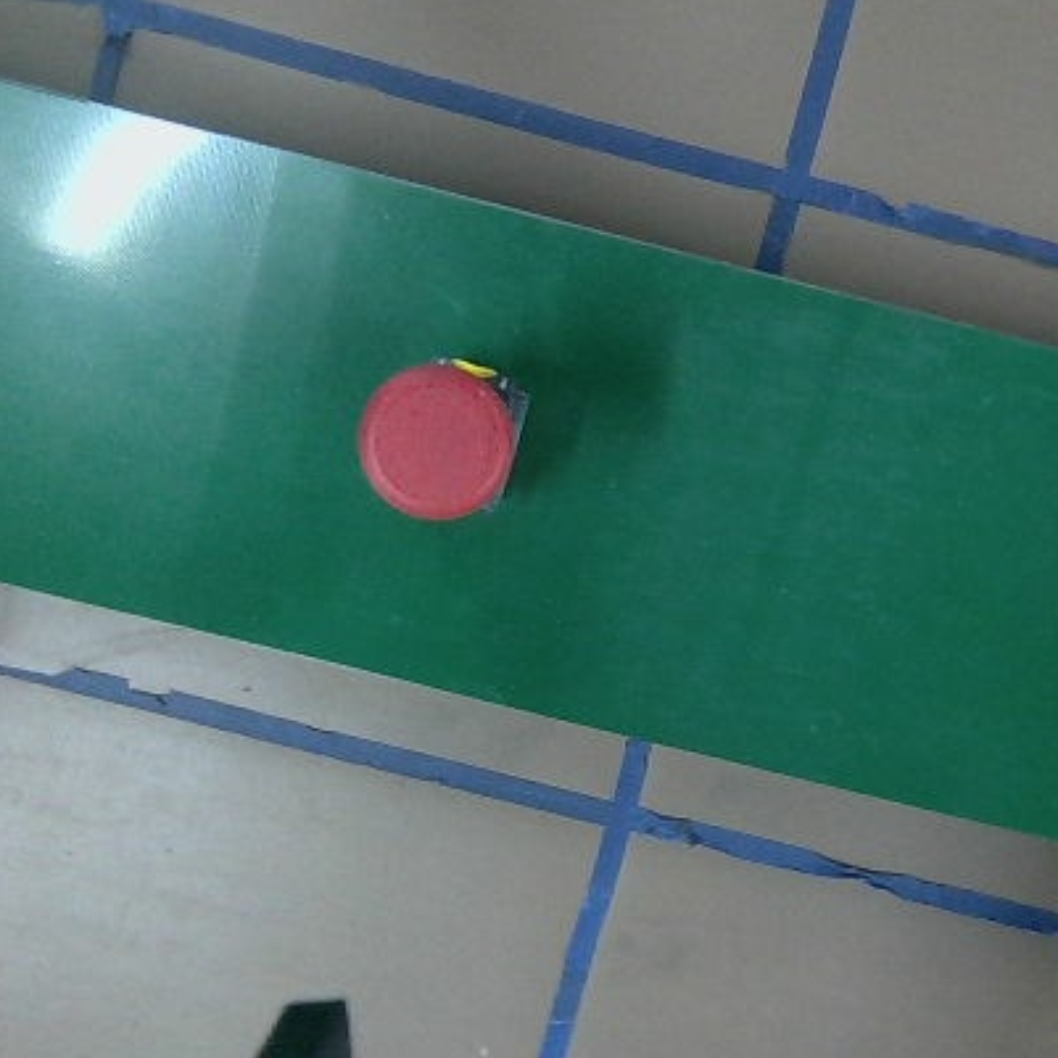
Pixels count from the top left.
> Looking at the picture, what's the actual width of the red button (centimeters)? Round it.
~4 cm
